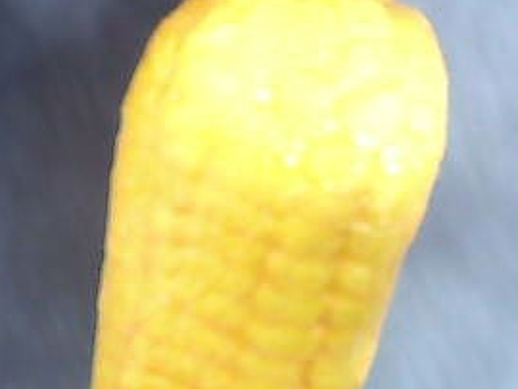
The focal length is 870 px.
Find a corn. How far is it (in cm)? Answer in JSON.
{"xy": [279, 152], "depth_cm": 9.0}
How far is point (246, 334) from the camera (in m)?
0.10
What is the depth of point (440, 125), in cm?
9.8
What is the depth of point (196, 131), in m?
0.09
